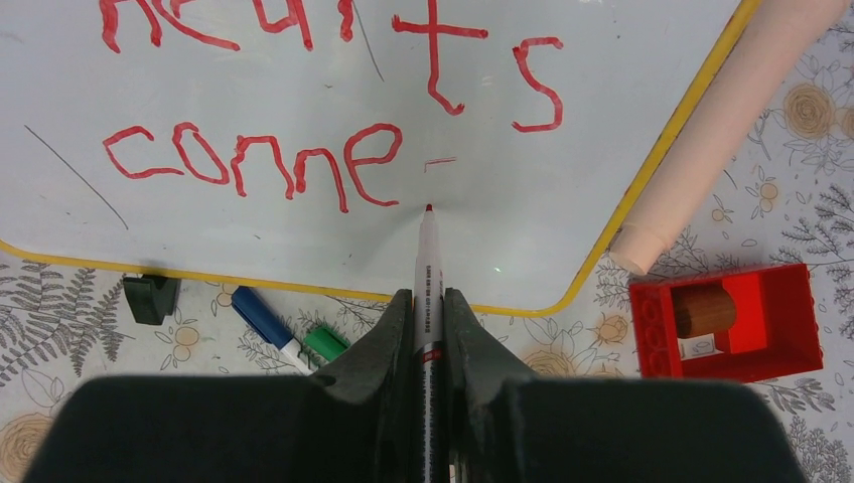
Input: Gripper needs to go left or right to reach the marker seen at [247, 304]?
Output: Left.
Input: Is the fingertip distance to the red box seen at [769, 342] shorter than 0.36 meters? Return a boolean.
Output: True
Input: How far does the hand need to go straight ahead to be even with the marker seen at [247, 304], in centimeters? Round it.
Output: 5 centimeters.
